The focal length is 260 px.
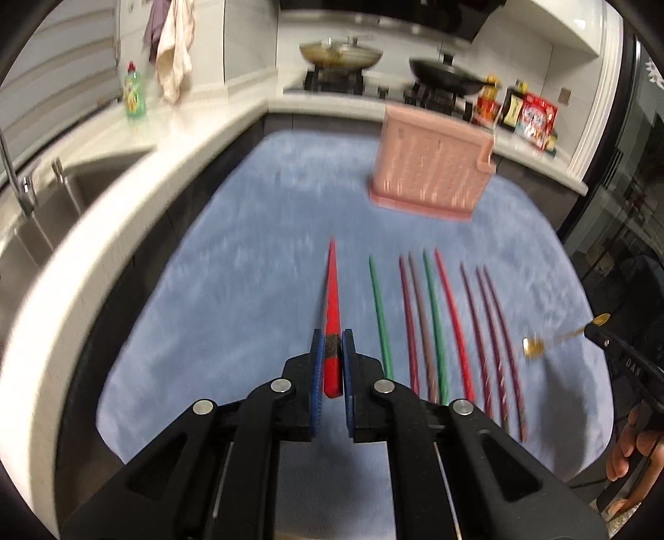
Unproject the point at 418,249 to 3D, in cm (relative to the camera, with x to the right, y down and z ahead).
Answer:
(11.3, -2.7, 32.5)

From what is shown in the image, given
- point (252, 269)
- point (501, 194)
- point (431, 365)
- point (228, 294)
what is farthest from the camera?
point (501, 194)

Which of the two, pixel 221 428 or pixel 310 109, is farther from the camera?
pixel 310 109

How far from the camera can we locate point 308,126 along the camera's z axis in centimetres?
69.6

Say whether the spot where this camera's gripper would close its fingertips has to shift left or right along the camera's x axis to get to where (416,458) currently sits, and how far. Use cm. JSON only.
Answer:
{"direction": "right", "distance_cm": 1.9}

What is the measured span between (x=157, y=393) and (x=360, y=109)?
0.778 metres

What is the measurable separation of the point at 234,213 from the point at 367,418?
1.094ft

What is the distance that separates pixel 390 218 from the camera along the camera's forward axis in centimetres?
36.2

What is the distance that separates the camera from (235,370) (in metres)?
0.201

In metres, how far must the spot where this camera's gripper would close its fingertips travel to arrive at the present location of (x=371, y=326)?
0.122

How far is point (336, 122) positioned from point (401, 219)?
1.618 ft

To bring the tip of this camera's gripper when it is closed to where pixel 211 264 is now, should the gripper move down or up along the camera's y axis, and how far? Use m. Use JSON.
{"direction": "up", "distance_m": 0.040}

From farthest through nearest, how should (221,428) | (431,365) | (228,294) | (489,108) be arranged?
(489,108) → (228,294) → (431,365) → (221,428)

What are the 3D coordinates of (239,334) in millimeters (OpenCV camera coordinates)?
(-88, 61, 224)

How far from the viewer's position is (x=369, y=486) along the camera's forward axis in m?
0.147

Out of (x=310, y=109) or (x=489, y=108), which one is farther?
(x=489, y=108)

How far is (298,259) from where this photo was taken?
29.1cm

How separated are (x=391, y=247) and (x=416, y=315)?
101 mm

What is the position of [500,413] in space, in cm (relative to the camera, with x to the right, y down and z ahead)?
(17.1, 14.6, 18.8)

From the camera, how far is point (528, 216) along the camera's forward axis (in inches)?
17.65

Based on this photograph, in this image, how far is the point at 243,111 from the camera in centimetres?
51.8

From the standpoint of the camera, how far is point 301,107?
64.2 cm

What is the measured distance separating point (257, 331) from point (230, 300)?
0.046m

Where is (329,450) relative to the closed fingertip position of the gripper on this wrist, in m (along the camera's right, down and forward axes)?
(-0.002, 0.109, 0.036)

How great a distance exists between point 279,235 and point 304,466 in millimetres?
255

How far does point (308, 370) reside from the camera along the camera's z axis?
0.083 metres
